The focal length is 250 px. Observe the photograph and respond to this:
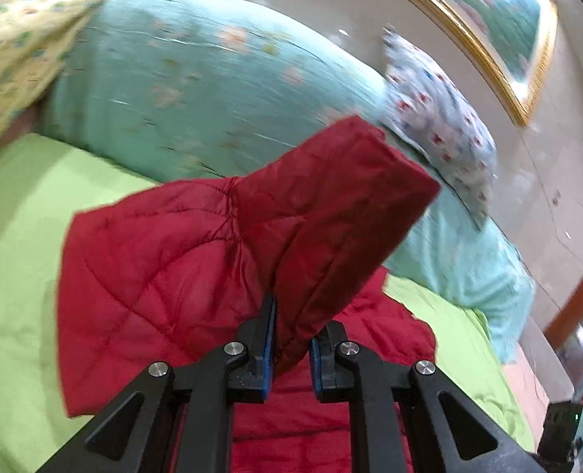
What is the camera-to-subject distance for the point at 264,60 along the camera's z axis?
1.027ft

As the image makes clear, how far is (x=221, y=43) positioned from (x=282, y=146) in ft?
0.660

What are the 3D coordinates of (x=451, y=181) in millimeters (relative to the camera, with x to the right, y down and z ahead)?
(434, -149, 563)

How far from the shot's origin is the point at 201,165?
382mm

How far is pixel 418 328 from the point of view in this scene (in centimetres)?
37.8

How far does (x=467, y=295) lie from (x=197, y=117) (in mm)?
976

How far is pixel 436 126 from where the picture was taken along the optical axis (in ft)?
1.425

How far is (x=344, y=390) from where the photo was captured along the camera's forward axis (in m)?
0.066

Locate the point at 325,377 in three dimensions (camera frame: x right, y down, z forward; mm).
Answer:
(11, 44, 69)

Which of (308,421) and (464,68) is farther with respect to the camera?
(464,68)

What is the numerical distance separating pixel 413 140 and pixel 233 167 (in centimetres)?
36.3

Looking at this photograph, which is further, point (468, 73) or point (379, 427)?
point (468, 73)

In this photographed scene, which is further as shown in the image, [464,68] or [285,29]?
[464,68]

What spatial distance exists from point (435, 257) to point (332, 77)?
538mm

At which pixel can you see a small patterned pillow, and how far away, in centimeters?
(436, 104), 41.1 centimeters

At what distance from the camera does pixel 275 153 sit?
0.390 metres

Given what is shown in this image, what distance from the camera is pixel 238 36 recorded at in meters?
0.289

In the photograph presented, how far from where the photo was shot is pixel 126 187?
0.335 metres
